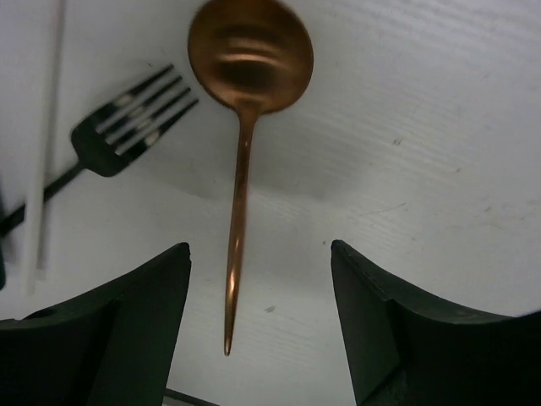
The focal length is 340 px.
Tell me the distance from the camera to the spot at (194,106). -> 6.1 inches
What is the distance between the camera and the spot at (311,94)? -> 5.8 inches
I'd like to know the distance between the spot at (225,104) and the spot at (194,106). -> 0.7 inches
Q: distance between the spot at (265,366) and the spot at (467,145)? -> 7.6 inches
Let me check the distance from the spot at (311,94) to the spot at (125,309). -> 4.5 inches
